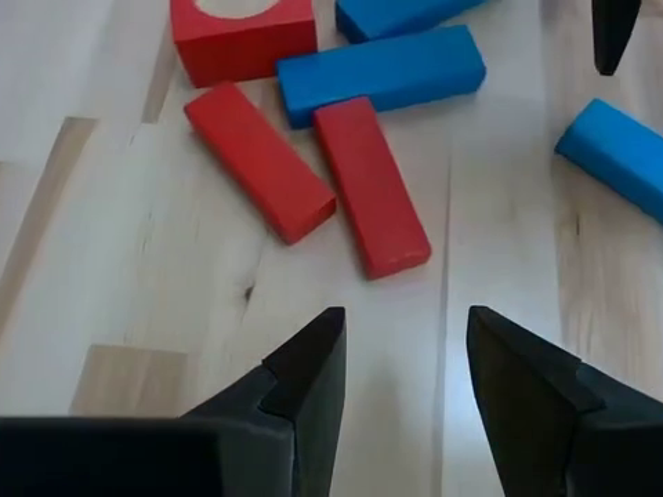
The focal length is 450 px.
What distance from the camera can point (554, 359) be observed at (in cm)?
7.3

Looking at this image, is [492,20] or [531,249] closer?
[531,249]

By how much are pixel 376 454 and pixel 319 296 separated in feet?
0.199

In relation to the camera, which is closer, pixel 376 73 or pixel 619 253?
pixel 619 253

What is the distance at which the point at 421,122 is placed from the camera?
0.202m

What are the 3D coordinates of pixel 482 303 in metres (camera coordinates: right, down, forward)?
(0.059, 0.021, 0.169)

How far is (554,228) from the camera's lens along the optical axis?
0.586ft

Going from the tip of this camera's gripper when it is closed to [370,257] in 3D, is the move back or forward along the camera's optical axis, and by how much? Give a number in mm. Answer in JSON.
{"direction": "forward", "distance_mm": 57}

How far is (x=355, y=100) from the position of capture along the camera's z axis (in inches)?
7.49

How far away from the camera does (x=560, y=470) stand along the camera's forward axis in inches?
2.39

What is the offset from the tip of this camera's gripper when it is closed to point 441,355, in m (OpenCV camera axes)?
(0.022, 0.021, 0.055)

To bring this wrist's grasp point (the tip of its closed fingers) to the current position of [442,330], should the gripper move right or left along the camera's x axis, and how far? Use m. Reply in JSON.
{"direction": "right", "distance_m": 0.024}

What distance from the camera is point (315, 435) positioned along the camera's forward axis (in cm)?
7.2

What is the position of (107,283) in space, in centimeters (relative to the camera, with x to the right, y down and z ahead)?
(-8.8, 1.4, 18.2)

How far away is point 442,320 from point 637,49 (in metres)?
0.173

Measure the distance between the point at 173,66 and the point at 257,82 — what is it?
1.67 inches

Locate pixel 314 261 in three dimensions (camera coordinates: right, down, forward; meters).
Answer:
(-0.006, 0.005, 0.180)

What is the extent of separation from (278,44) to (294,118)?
3.7 centimetres

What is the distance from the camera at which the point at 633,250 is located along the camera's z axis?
0.173 metres

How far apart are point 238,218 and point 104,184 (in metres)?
0.062

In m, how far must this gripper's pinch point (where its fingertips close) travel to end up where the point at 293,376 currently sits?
0.045

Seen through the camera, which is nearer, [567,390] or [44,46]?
[567,390]

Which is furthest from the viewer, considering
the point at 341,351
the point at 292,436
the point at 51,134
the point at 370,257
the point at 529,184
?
the point at 51,134

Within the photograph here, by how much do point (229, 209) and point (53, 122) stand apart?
0.097 meters

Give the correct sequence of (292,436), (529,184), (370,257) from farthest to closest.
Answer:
1. (529,184)
2. (370,257)
3. (292,436)

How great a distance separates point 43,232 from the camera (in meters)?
0.192

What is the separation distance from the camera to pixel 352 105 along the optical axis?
189 millimetres
